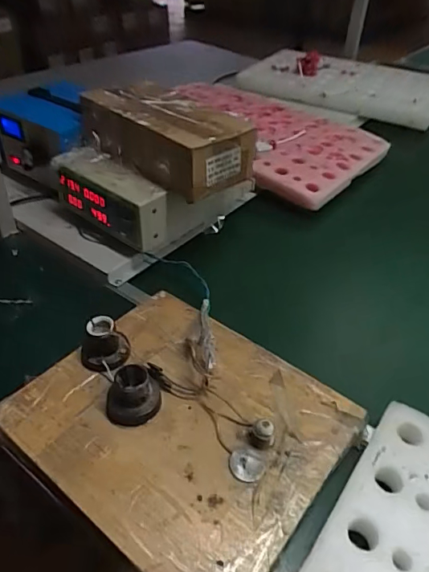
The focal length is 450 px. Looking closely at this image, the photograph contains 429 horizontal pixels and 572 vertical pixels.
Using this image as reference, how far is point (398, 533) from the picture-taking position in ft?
1.331

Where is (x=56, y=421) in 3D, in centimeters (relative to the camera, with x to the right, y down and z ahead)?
(-17.5, 15.0, 50.1)

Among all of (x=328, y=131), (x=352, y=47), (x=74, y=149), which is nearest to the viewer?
(x=74, y=149)

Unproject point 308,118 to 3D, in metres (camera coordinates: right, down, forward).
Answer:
(0.230, -0.412, 1.114)

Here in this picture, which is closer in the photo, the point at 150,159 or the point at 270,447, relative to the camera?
the point at 270,447

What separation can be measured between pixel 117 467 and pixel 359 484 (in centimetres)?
24.0

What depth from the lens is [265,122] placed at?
3.567ft

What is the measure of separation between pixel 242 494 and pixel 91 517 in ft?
0.476

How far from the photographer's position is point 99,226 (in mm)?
741

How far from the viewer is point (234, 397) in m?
0.525

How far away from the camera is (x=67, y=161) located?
2.369 ft

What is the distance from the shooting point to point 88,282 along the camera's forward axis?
2.273 feet

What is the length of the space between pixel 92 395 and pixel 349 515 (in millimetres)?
298

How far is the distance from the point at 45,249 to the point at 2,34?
1807mm

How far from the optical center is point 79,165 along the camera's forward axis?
2.352 feet

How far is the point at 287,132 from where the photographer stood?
105.2 cm

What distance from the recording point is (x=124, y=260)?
730 millimetres

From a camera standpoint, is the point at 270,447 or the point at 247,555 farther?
the point at 270,447

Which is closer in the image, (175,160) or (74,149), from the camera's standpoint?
(175,160)

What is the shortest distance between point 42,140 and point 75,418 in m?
0.502

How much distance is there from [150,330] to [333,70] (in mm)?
1221

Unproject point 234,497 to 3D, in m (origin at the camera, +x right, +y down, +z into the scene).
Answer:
(0.020, 0.206, 0.441)

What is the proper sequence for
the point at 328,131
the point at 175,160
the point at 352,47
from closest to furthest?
the point at 175,160 < the point at 328,131 < the point at 352,47
